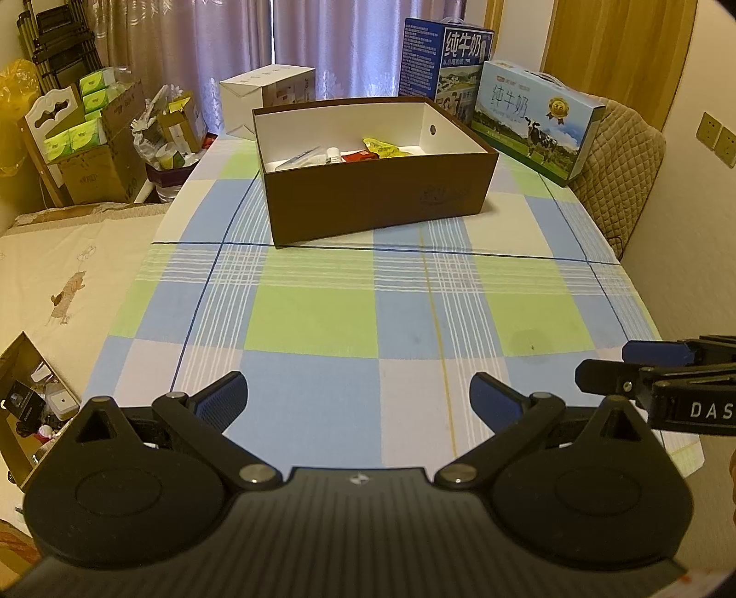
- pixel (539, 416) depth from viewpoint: 7.9 centimetres
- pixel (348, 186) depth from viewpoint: 42.4 centimetres
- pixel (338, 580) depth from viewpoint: 3.5 centimetres
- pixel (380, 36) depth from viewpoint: 123.1 centimetres
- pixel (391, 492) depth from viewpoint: 5.4 centimetres
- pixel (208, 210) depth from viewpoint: 51.3 centimetres
